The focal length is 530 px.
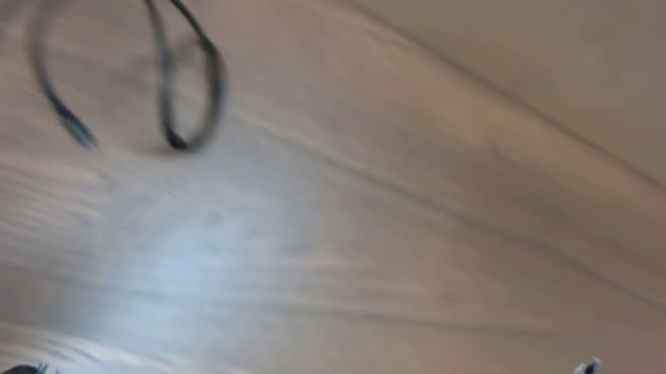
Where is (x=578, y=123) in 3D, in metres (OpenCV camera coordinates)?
(0.308, -0.079, 0.682)

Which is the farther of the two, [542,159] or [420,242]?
[542,159]

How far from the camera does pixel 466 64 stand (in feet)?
2.017

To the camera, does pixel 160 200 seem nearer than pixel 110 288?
No

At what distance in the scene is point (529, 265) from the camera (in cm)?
62.9

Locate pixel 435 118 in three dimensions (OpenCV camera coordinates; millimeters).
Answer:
(111, -75, 592)

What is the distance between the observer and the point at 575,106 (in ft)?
2.141

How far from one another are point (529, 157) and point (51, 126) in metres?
0.525

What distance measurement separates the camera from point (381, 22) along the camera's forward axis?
574 mm

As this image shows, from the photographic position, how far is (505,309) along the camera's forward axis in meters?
0.598

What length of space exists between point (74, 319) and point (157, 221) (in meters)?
0.096

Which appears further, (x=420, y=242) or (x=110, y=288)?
(x=420, y=242)

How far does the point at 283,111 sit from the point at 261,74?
0.039 m

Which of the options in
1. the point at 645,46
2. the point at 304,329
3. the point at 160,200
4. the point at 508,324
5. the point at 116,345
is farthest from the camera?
the point at 508,324

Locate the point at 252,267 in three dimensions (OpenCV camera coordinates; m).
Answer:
(-0.071, 0.070, 0.456)

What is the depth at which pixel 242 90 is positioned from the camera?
48.0 cm

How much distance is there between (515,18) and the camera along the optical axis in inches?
21.01

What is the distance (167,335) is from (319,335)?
0.450 ft

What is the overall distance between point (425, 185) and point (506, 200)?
0.399 ft

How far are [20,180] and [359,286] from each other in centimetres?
30.3

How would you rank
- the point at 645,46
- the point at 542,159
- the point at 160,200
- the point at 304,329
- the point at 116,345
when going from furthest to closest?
the point at 542,159, the point at 645,46, the point at 304,329, the point at 160,200, the point at 116,345

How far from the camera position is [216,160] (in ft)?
1.496

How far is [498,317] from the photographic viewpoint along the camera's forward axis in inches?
23.26
